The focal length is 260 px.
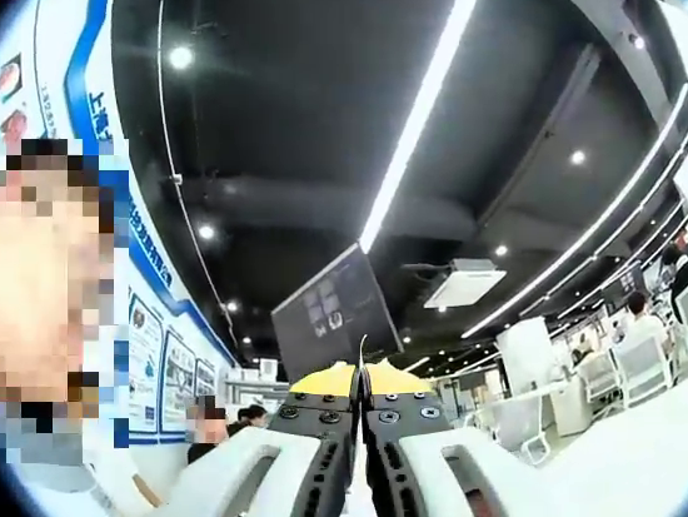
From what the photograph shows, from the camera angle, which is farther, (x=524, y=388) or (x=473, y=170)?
(x=524, y=388)

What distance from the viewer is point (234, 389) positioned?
4.410 m

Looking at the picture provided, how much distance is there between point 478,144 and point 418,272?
1794 mm

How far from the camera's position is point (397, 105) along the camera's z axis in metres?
1.977

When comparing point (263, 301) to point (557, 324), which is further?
point (557, 324)

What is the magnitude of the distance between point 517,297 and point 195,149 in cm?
532.3

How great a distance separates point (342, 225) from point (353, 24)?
77.61 inches

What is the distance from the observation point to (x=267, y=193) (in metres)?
2.498

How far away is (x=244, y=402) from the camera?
433.7 centimetres

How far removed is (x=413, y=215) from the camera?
2656mm

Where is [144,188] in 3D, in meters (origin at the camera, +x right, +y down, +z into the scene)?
(-1.697, -0.562, 1.696)

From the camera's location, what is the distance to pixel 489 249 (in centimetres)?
311.7

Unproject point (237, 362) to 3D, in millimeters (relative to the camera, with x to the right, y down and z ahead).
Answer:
(-2287, 2212, 4976)

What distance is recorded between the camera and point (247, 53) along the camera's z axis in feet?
5.004

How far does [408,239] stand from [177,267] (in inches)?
105.71

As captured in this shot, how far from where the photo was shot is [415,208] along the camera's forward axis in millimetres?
2658

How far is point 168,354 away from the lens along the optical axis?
6.951 ft

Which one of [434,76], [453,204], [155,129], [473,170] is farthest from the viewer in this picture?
[453,204]

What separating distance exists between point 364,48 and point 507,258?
3268 millimetres

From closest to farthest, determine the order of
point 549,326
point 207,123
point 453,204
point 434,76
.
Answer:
point 434,76 < point 207,123 < point 453,204 < point 549,326

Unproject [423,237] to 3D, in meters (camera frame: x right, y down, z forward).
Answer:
(0.885, -0.235, 2.844)

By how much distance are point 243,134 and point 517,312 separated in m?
6.104

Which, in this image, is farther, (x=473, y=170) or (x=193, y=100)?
(x=473, y=170)
